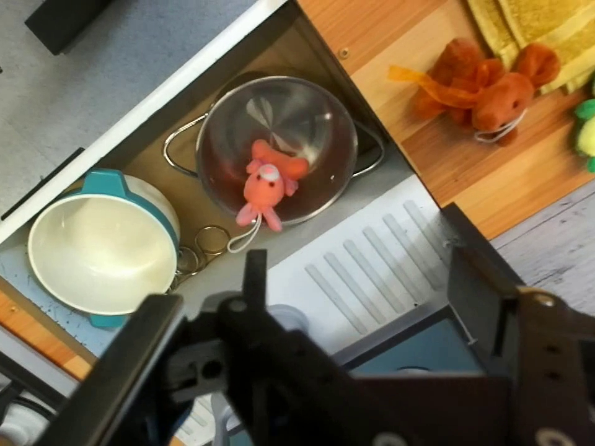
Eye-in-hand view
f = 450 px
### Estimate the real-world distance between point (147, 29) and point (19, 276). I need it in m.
Close to 0.590 metres.

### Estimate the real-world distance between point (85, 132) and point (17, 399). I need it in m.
Close to 0.645 metres.

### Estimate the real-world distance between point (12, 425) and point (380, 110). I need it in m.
Close to 0.416 metres.

